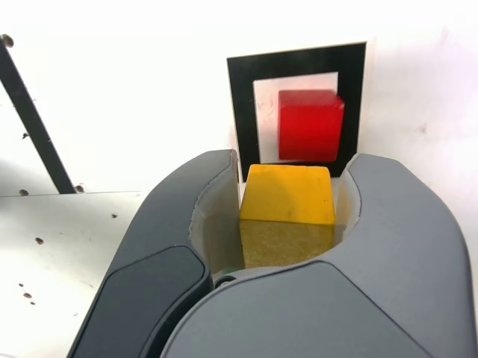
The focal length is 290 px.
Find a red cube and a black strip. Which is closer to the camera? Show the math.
Red cube: pixel (311, 113), depth ≈ 18.7 cm
Black strip: pixel (13, 85), depth ≈ 24.1 cm
Compare the depths: 18.7 < 24.1
Closer to the camera: red cube
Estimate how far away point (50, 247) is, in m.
0.338
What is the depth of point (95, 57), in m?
0.223
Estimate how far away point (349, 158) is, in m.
0.242
